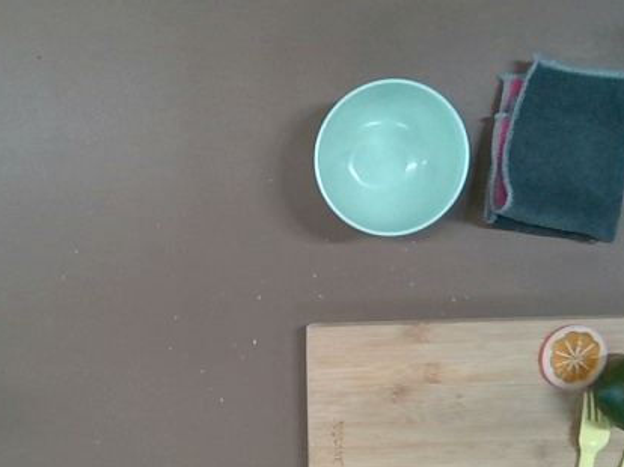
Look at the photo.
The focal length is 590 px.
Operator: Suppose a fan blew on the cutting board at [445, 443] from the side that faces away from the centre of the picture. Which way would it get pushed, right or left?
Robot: left
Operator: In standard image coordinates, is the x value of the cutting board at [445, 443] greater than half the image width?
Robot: yes
